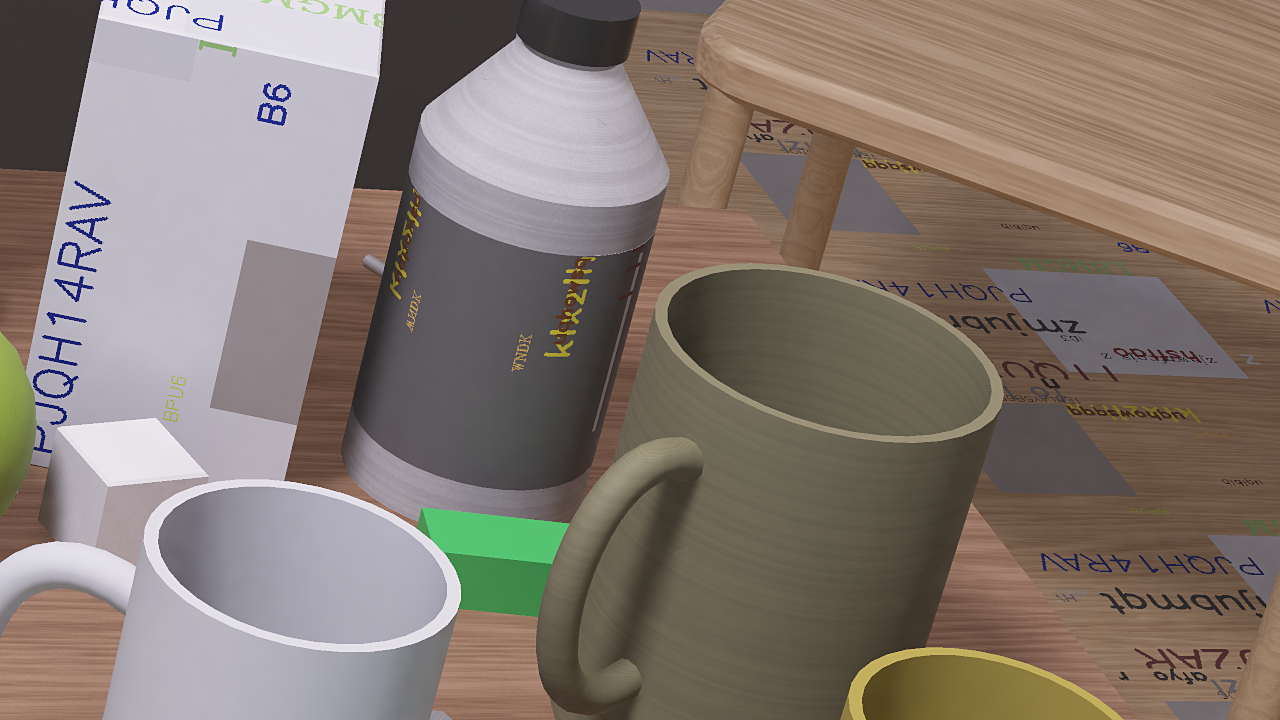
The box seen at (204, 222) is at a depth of 1.12 metres.
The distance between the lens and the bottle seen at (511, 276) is 1.14 metres.
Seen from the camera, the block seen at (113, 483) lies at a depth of 1.10 metres.
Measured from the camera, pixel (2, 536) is 1.12 metres away.
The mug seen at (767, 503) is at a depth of 1.04 metres.
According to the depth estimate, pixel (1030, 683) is 1.00 metres from the camera.
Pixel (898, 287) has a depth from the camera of 3.32 metres.
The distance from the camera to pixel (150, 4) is 1.11 metres.
